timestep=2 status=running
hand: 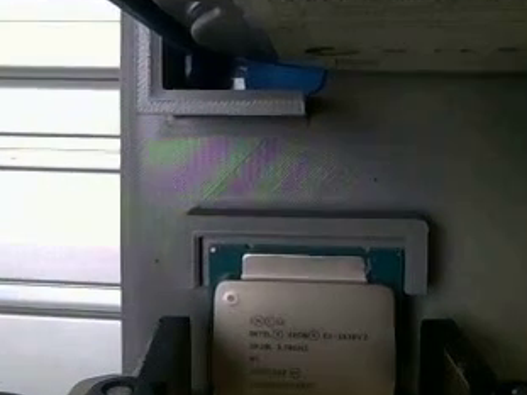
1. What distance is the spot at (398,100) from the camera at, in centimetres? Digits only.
15.9
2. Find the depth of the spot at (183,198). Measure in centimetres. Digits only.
16.5
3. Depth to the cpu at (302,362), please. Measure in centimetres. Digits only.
15.3
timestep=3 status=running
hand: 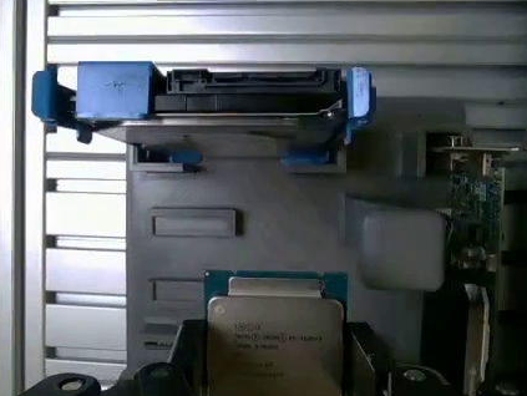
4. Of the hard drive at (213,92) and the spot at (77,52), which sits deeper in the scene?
spot at (77,52)
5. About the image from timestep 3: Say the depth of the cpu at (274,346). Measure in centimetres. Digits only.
13.7
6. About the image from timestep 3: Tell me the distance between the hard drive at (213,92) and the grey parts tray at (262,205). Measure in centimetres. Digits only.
15.3
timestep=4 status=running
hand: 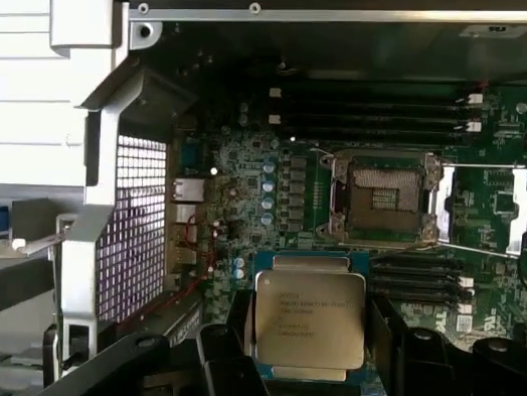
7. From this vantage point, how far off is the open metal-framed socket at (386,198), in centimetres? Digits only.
30.8
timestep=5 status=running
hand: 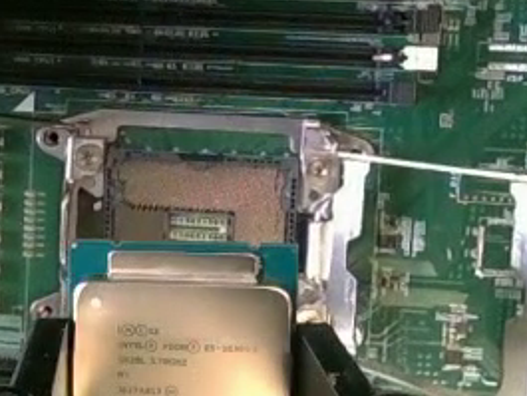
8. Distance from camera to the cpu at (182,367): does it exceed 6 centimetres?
yep
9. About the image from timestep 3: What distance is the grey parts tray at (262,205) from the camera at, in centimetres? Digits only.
31.4
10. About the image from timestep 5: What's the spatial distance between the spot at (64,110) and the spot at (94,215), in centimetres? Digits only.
3.5
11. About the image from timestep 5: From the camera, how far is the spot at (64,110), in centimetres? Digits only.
24.1
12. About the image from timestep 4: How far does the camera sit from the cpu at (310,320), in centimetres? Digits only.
13.5
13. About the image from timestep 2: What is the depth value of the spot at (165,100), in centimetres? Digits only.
12.5
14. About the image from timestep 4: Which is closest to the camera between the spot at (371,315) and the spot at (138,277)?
spot at (371,315)
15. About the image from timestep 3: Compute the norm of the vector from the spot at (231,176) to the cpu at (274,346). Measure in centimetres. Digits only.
18.7
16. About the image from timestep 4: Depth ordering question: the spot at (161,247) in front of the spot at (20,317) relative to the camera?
yep
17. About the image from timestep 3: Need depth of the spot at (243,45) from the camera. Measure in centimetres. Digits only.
31.8
